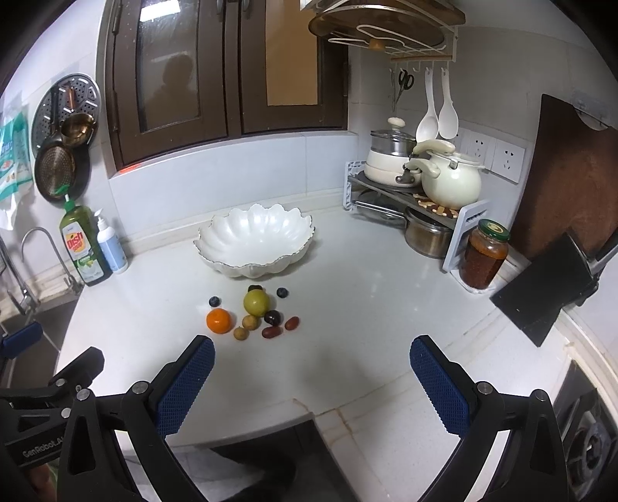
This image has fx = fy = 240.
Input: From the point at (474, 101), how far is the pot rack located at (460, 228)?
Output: 36.7 centimeters
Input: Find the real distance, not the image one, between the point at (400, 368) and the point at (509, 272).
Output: 42.9 centimeters
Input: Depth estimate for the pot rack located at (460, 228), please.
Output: 41.8 centimeters
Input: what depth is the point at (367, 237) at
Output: 63.8 centimeters
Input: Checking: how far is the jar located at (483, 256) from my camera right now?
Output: 41.1 centimeters
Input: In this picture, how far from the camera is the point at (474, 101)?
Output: 39.5 centimeters
